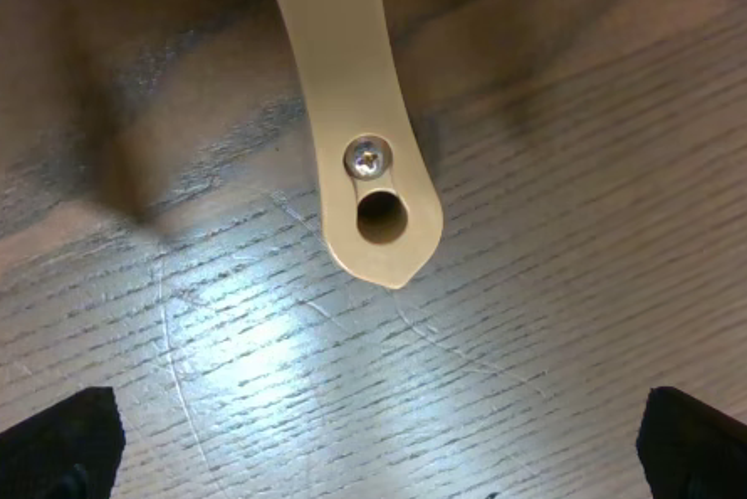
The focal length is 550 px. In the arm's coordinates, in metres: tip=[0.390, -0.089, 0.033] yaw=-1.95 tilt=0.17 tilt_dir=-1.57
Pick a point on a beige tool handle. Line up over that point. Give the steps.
Beige tool handle: pixel (383, 219)
Where the gripper would land: (348, 311)
Error right in the image: about 0.006 m
Error up in the image: about 0.028 m
Image right, in the arm's axes = (cos(yaw), sin(yaw)) = (cos(-1.95), sin(-1.95)) = (-0.370, -0.929)
Image up, in the arm's axes = (-sin(yaw), cos(yaw)) = (0.929, -0.370)
Move = error right * image right + error up * image up = 0.006 * (-0.370, -0.929) + 0.028 * (0.929, -0.370) = (0.024, -0.016) m
New position = tip + move = (0.390, -0.089) + (0.024, -0.016) = (0.414, -0.105) m
Length of the move = sqrt(0.024^2 + (-0.016)^2) = 0.029 m
Lined up before the move (within 0.02 m)? 0.029 >= 0.02, so no
